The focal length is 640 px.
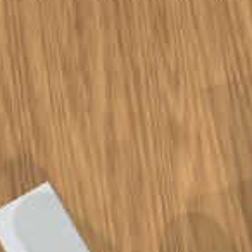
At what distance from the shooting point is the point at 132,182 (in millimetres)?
396

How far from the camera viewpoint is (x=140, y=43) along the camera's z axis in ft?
1.404

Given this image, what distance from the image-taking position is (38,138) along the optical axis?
410 millimetres

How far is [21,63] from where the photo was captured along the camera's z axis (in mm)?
429
